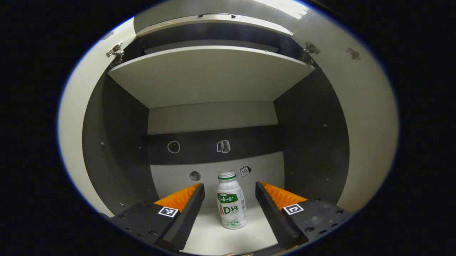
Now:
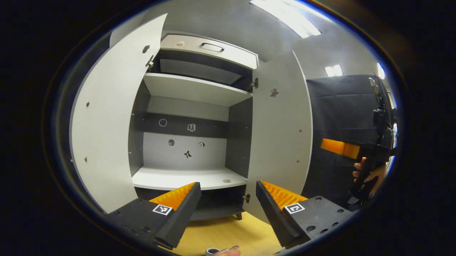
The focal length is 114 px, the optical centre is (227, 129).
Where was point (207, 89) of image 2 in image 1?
[233, 67]
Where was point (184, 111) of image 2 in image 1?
[203, 121]
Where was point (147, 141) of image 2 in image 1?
[158, 179]
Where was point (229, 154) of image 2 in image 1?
[292, 175]
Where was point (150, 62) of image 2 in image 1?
[118, 51]
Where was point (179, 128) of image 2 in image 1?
[203, 151]
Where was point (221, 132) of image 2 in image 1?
[273, 143]
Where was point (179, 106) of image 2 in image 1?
[193, 114]
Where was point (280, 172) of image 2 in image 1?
out of view
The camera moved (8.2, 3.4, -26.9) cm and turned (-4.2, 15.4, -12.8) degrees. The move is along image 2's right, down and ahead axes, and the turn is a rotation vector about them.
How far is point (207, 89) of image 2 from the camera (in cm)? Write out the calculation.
In image 1: (233, 67)
Lens distortion: too large to triangulate
Depth ≈ 47.4 cm
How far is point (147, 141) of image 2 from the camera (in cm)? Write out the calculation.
In image 1: (158, 179)
Lens distortion: too large to triangulate
Depth ≈ 51.2 cm
